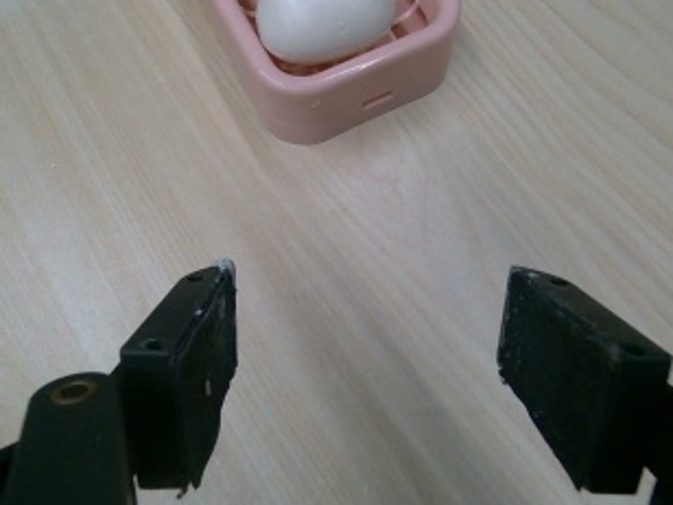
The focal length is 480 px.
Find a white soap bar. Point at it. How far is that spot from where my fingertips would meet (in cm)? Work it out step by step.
Where the fingertips would meet: pixel (360, 289), depth ≈ 11.2 cm
White soap bar: pixel (315, 31), depth ≈ 16.5 cm
Ahead = object depth − fingertip depth = 16.5 − 11.2 = 5.3 cm
Right of the fingertips ≈ -1.1 cm
Down from the fingertips ≈ -8.7 cm
Total distance = √(ahead² + right² + down²) = √(5.3² + (-1.1)² + (-8.7)²) = 10.2 cm
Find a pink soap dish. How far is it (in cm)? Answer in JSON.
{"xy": [315, 101], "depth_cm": 17.4}
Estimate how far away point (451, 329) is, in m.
0.177
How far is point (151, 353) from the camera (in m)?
0.067
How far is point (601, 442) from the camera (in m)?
0.070
